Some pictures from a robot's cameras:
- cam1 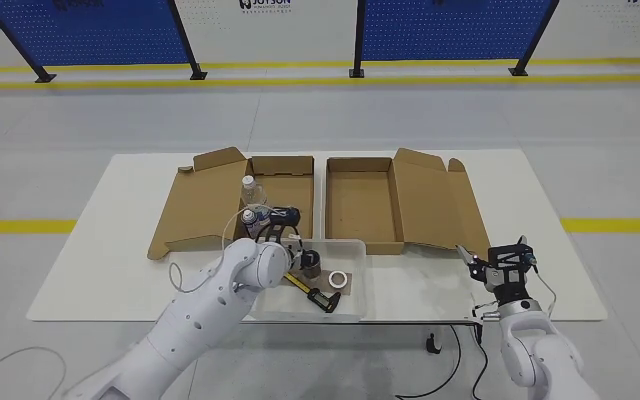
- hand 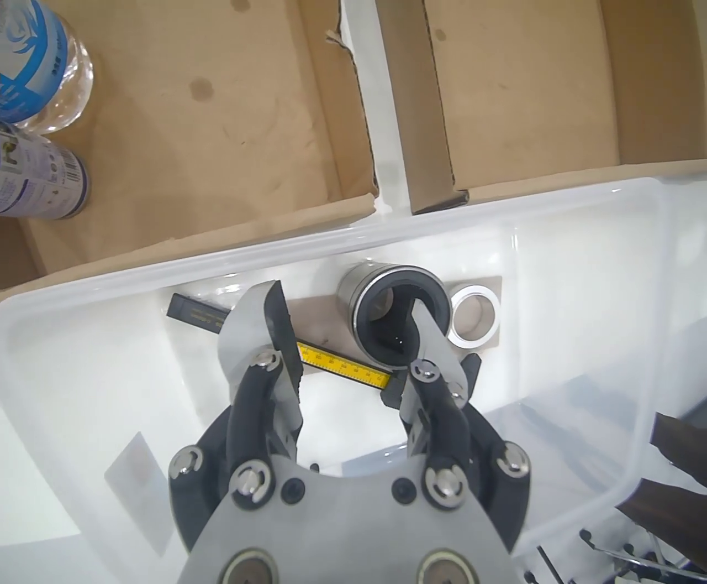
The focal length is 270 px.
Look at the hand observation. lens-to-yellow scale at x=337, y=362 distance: 19.2 cm.
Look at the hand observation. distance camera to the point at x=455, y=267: 20.4 cm.
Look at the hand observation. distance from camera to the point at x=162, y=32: 13.9 cm.
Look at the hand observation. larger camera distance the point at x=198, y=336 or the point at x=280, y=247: The point at x=198, y=336.
